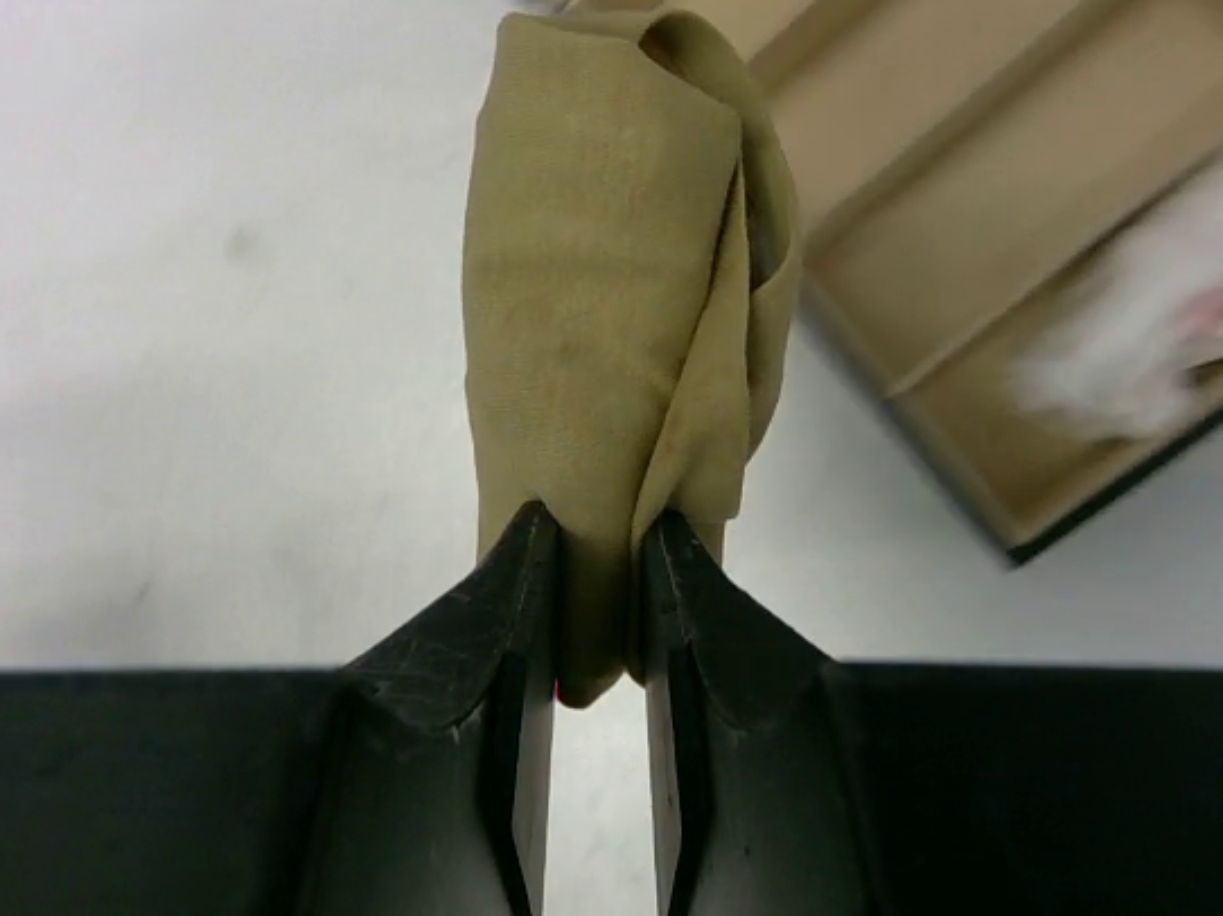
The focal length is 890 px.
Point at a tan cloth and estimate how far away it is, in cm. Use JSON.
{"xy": [632, 244], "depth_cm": 13.2}
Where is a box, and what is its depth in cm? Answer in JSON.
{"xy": [1002, 50], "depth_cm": 29.9}
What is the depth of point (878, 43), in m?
0.318
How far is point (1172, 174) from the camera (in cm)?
27.5
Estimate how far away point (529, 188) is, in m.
0.136
